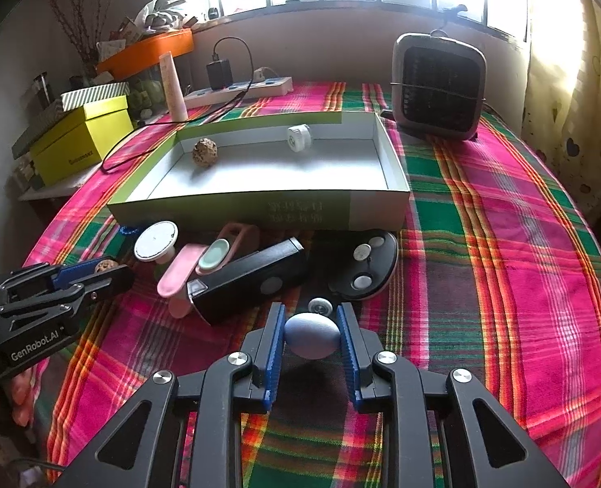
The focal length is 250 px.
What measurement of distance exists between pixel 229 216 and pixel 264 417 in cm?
12.7

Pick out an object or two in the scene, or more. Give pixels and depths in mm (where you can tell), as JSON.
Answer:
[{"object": "plaid tablecloth", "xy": [515, 258], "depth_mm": 138}, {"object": "yellow box", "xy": [82, 138]}, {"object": "small heater", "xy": [439, 85], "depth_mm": 214}]

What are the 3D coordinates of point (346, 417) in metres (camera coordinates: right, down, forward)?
(0.021, 0.081, 0.096)

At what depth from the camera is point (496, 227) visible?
0.526 ft

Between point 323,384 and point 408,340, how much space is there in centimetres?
5.0

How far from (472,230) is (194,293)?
0.640 ft

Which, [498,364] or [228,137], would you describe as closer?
[498,364]

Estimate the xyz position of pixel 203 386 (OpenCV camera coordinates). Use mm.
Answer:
(-30, 43, 64)

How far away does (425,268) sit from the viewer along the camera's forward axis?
0.145 m

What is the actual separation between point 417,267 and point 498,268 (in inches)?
2.61

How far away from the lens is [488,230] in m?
0.159

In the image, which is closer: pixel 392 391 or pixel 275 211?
pixel 392 391

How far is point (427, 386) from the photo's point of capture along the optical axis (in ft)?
0.209

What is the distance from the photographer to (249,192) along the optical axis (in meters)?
0.151

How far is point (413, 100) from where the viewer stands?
242 millimetres

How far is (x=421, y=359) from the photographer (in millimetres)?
109

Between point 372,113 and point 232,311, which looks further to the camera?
point 372,113

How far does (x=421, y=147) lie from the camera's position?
0.247 metres
